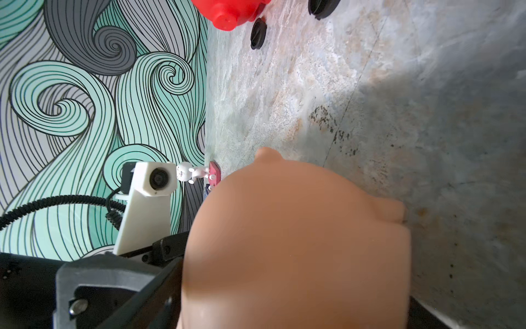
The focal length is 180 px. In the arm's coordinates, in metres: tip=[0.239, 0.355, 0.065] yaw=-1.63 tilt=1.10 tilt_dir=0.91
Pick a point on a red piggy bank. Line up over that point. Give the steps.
Red piggy bank: pixel (227, 13)
Going straight down, the gripper lands at: (268, 268)
Error right in the picture ≈ -0.118 m
Error up in the picture ≈ 0.222 m
Picture right, in the arm's axes = (cos(yaw), sin(yaw)) = (cos(-1.63), sin(-1.63)) = (-0.059, -0.998)
Picture up, in the arm's axes = (-sin(yaw), cos(yaw)) = (0.998, -0.059)
Move = error right × picture right + error up × picture up = -0.118 × (-0.059, -0.998) + 0.222 × (0.998, -0.059) = (0.229, 0.105) m
New position = tip + move = (0.239, 0.355) + (0.229, 0.105) = (0.468, 0.460) m
Distance to move = √(0.229² + 0.105²) = 0.252 m
Lined up already (within 0.02 m)? 0.252 ≥ 0.02, so no
